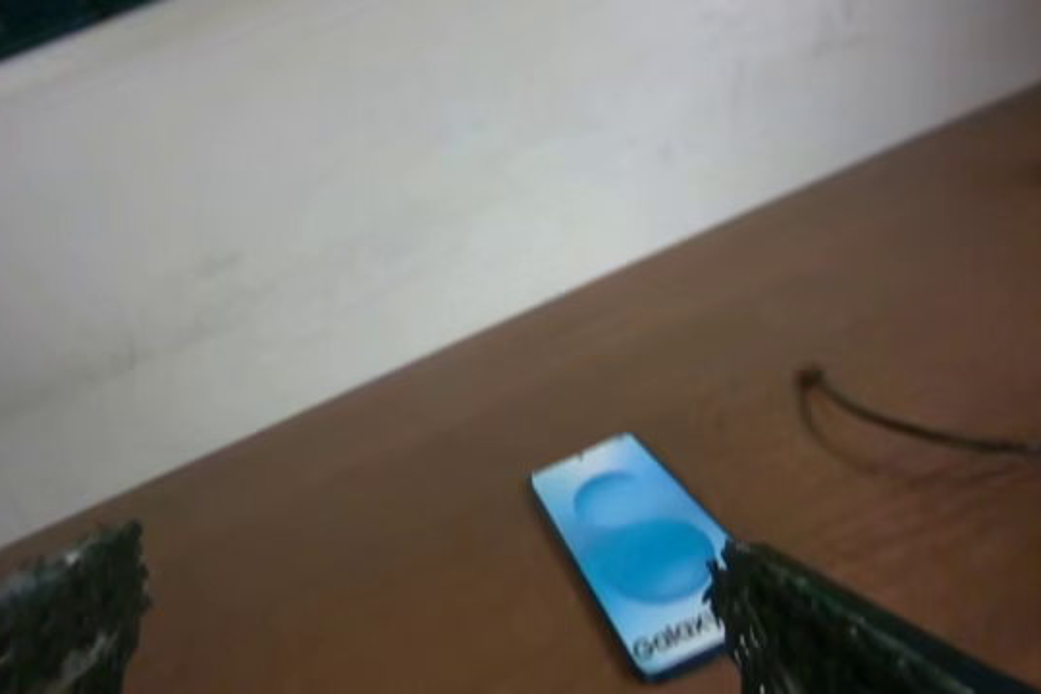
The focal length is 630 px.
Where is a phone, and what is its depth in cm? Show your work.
Position in the image: (644, 538)
Edges: (588, 585), (710, 514)
Size in pixels = sqrt((710 - 588)**2 + (585 - 514)**2) = 141 px
Physical size ~ 7.4 cm
Depth = focal length * physical size / size in pixels = 630 * 7.4 / 141 = 33.1 cm
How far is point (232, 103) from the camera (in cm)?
53.9
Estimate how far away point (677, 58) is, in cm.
60.9
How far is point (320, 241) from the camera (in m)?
0.595
